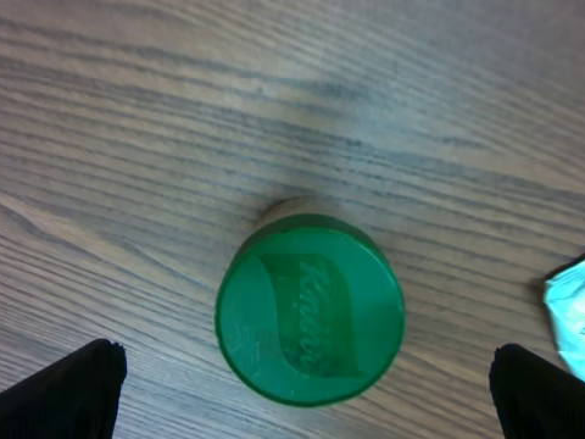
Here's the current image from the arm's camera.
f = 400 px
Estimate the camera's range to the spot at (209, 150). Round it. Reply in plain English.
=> The range from the camera to the spot at (209, 150) is 8 inches.
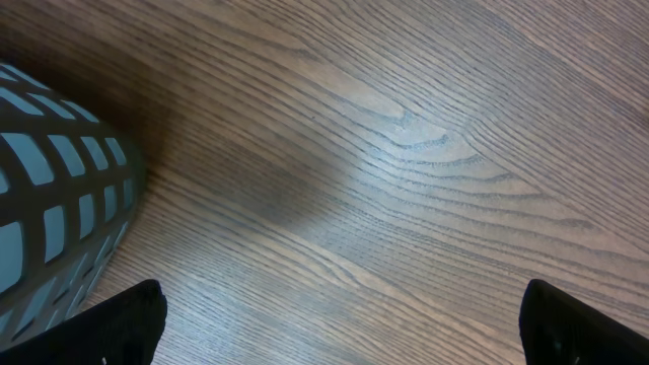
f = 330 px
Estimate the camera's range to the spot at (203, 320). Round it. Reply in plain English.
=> The range from the camera to the spot at (203, 320) is 10 inches.
